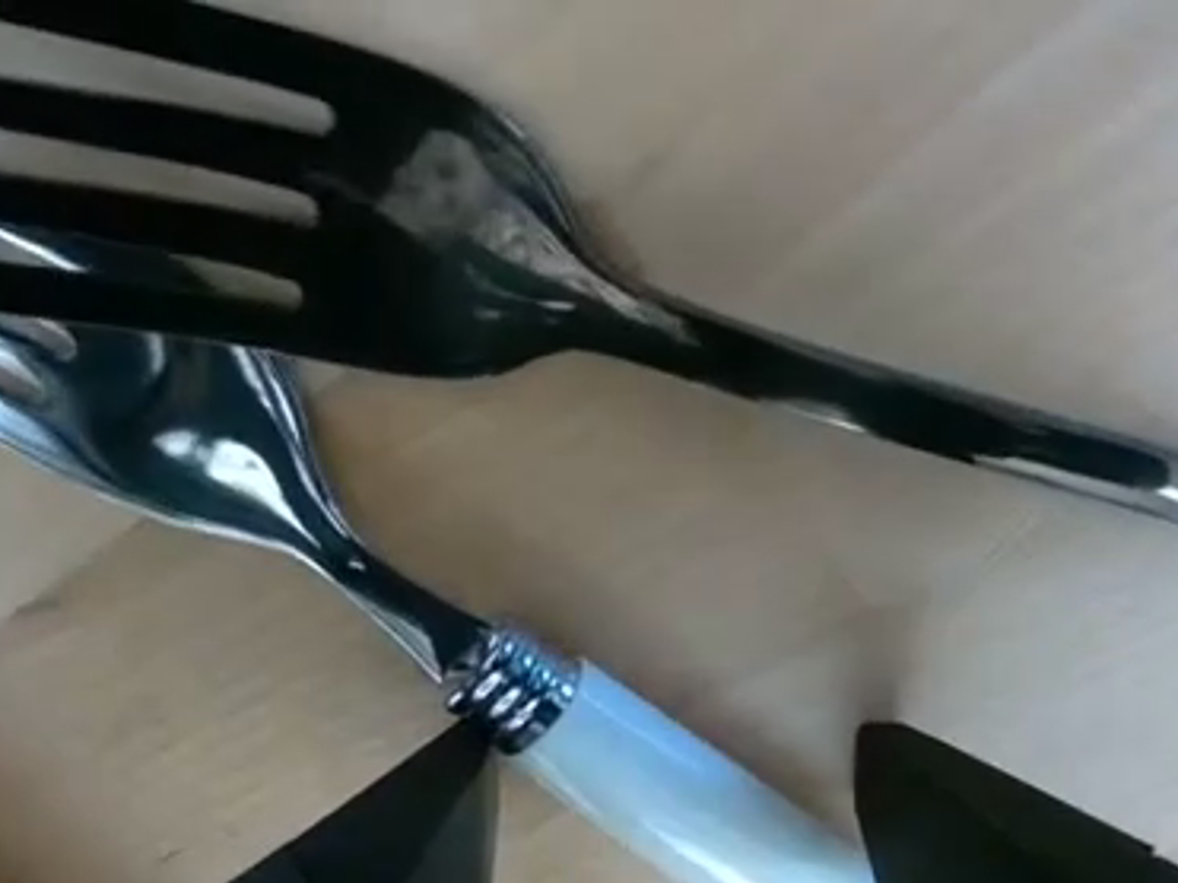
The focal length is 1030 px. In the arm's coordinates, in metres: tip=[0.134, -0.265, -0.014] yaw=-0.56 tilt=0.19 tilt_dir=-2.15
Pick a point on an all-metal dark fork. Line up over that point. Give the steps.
All-metal dark fork: at (465, 262)
Where the gripper would land: (679, 762)
Gap right in the picture ≈ -0.019 m
Gap up in the picture ≈ 0.052 m
Picture right, in the arm's axes = (cos(yaw), sin(yaw)) = (cos(-0.56), sin(-0.56)) = (0.847, -0.531)
Picture up, in the arm's axes = (-sin(yaw), cos(yaw)) = (0.531, 0.847)
Move = gap right · picture right + gap up · picture up = -0.019 · (0.847, -0.531) + 0.052 · (0.531, 0.847) = (0.012, 0.054) m
New position = tip + move = (0.134, -0.265) + (0.012, 0.054) = (0.146, -0.211) m
Length of the move = √(0.012² + 0.054²) = 0.055 m
Lined up already (within 0.02 m)? 0.055 ≥ 0.02, so no
